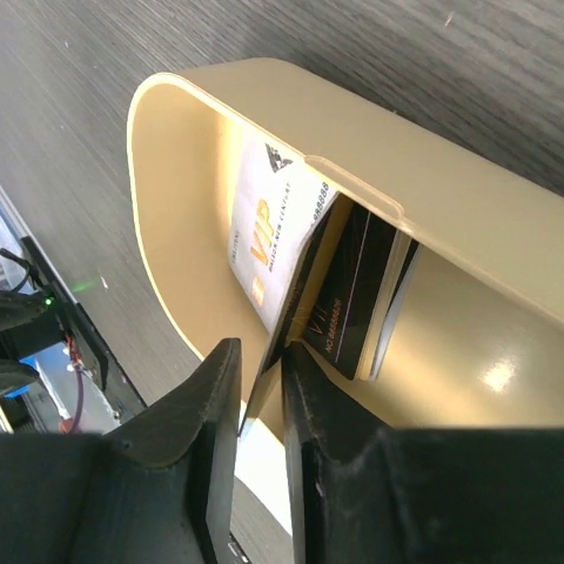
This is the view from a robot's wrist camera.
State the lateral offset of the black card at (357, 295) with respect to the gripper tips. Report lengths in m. 0.030 metres right
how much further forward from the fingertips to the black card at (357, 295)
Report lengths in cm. 1.6 centimetres
